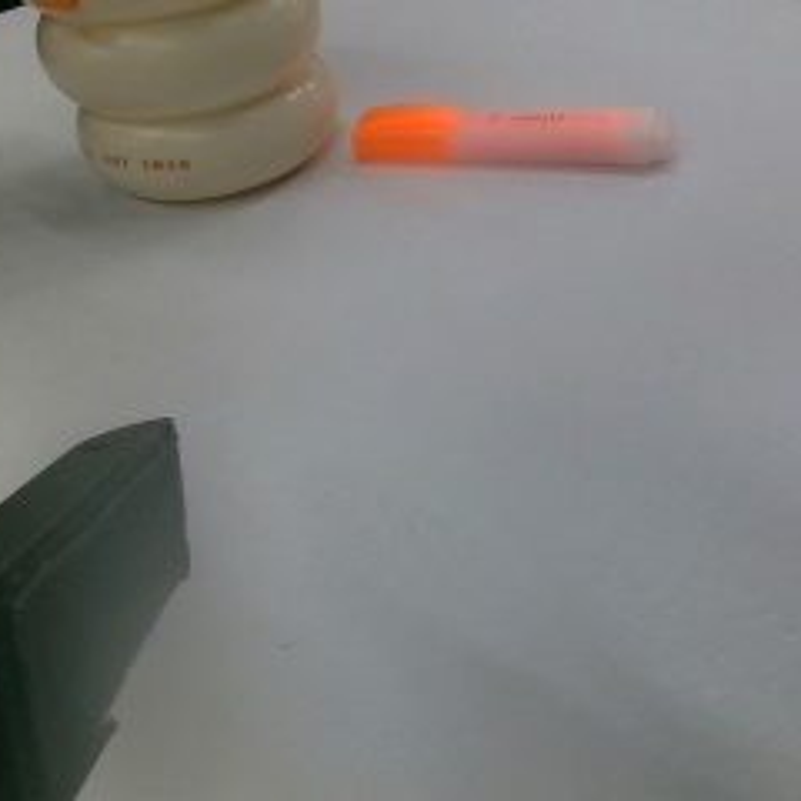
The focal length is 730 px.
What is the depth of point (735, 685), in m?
0.13
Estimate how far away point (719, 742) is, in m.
0.12
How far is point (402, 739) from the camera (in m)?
0.13
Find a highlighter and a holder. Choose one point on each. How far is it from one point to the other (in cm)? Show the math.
Highlighter: at (512, 135), depth ≈ 26.5 cm
Holder: at (195, 91), depth ≈ 24.1 cm
Difference across the image ≈ 10.8 cm
Depth difference = 26.5 - 24.1 = 2.4 cm
Distance = √(difference across the image² + depth difference²) = √(10.8² + 2.4²) = 11.1 cm
